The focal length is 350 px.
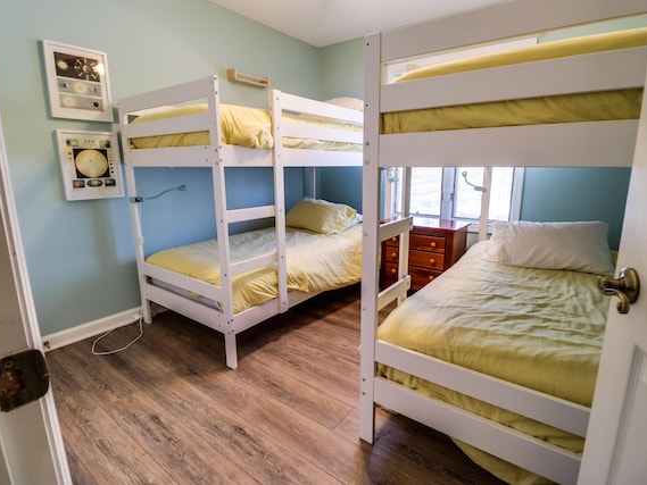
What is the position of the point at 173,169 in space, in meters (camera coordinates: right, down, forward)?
(-1.19, -0.58, 2.81)

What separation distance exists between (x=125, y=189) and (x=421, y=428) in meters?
2.46

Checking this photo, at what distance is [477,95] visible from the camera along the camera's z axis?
3.25ft

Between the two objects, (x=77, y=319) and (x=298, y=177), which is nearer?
(x=77, y=319)

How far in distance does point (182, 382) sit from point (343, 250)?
58.0 inches

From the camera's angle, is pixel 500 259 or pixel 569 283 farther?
pixel 500 259

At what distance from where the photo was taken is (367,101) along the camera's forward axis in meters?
1.21

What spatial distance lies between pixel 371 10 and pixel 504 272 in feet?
7.97

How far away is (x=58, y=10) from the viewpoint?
2.15 m

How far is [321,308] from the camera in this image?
291 centimetres

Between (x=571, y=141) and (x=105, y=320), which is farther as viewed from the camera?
(x=105, y=320)

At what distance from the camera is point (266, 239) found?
295cm

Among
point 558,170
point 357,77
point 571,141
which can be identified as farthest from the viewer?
point 357,77

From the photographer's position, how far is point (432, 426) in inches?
49.8

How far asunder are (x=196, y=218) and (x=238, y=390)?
164 centimetres

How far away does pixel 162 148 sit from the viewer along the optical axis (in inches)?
84.9

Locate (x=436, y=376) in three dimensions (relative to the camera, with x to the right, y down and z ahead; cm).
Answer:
(40, 48, 122)

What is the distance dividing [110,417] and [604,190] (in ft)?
11.2

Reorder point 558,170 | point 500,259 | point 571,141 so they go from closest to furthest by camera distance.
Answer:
1. point 571,141
2. point 500,259
3. point 558,170

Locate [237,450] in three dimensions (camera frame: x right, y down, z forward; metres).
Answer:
(-0.36, 0.88, 1.48)

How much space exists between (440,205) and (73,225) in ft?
9.83

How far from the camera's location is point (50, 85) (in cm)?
216

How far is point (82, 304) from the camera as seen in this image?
2459 mm
